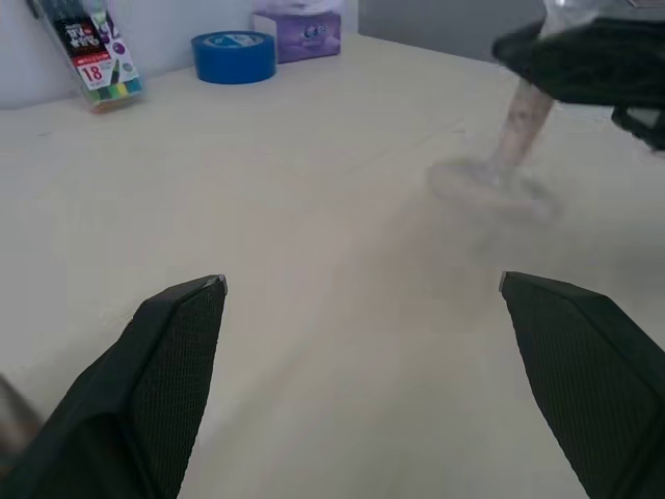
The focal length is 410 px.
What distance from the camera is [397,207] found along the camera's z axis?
0.335 metres

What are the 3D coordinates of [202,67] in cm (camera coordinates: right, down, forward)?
(-18.4, -25.8, 56.9)

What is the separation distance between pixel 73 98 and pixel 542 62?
0.562 metres

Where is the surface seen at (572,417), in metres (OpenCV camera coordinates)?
(0.044, 0.031, 0.074)

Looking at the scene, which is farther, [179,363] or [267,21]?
[267,21]

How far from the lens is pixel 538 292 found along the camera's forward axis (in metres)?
0.087

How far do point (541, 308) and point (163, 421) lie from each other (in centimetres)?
7.6

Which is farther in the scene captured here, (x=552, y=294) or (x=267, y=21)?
(x=267, y=21)

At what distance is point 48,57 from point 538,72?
0.559m

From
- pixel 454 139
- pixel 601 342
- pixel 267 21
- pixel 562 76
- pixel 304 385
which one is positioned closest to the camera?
pixel 601 342

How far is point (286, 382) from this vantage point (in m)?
0.208

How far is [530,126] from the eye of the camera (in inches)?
7.61

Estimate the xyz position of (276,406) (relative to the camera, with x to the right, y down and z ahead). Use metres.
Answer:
(-0.027, 0.075, 0.195)

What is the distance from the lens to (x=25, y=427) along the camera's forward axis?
0.190 meters

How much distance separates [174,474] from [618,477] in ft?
0.235

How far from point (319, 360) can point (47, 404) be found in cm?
13.5

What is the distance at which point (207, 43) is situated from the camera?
57.4cm

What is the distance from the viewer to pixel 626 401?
0.062m

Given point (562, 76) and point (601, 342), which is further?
point (562, 76)

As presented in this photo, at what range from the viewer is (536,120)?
189 mm

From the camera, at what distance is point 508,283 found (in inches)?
4.04

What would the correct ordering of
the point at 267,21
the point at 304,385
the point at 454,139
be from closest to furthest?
the point at 304,385
the point at 454,139
the point at 267,21

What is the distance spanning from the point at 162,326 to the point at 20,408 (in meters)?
0.189
